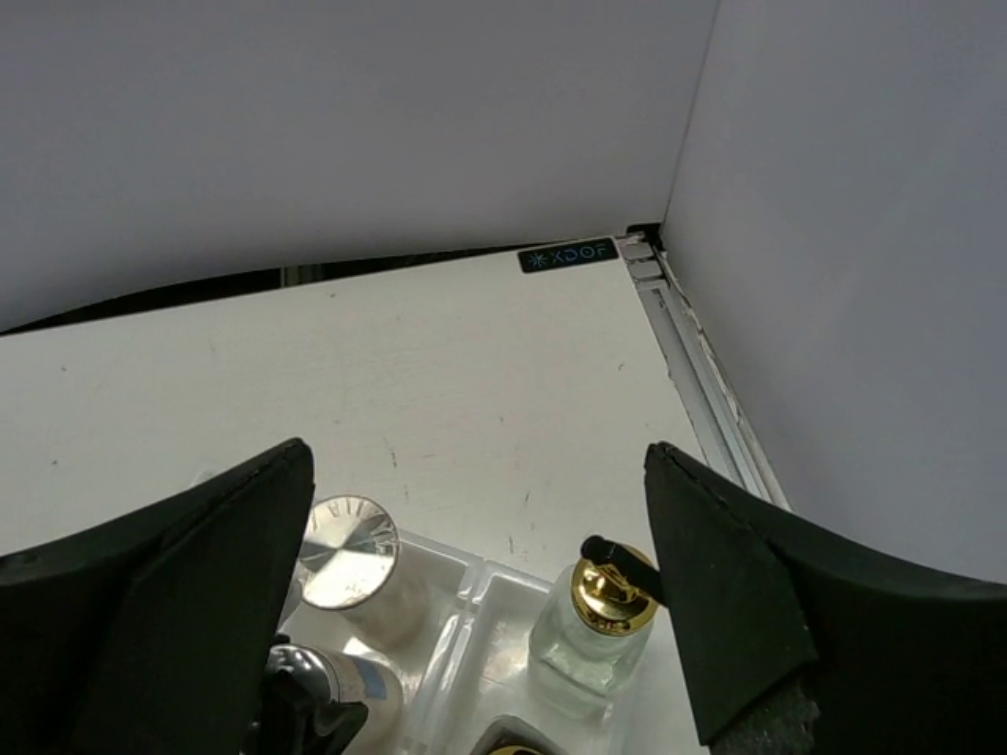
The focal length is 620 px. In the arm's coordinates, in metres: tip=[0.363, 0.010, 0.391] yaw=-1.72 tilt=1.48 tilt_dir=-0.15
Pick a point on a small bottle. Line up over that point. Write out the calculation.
Small bottle: pixel (592, 628)
Going straight down, the gripper lands at: (518, 685)
Gap right in the image ≈ 0.036 m
Gap up in the image ≈ -0.012 m (as if seen from straight overhead; perspective puts the point's pixel above the landing spot)
Image right, in the arm's axes = (cos(yaw), sin(yaw)) = (cos(-1.72), sin(-1.72)) = (-0.149, -0.989)
Image up, in the arm's axes = (-sin(yaw), cos(yaw)) = (0.989, -0.149)
Move = gap right × image right + gap up × image up = 0.036 × (-0.149, -0.989) + (-0.012) × (0.989, -0.149) = (-0.017, -0.034) m
Target = tip + move = (0.363, 0.010) + (-0.017, -0.034) = (0.346, -0.024) m
Distance to move = √((-0.017)² + (-0.034)²) = 0.038 m
Lined up already (within 0.02 m)? 0.038 ≥ 0.02, so no
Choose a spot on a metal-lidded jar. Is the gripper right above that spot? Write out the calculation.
Metal-lidded jar: pixel (351, 570)
Going straight down, the gripper lands at: (518, 685)
Gap right in the image ≈ -0.092 m
Gap up in the image ≈ 0.040 m
Image right, in the arm's axes = (cos(yaw), sin(yaw)) = (cos(-1.72), sin(-1.72)) = (-0.149, -0.989)
Image up, in the arm's axes = (-sin(yaw), cos(yaw)) = (0.989, -0.149)
Move = gap right × image right + gap up × image up = -0.092 × (-0.149, -0.989) + 0.040 × (0.989, -0.149) = (0.053, 0.085) m
Target = tip + move = (0.363, 0.010) + (0.053, 0.085) = (0.416, 0.095) m
Distance to move = √(0.053² + 0.085²) = 0.100 m
Lined up (within 0.02 m)? 0.100 ≥ 0.02, so no
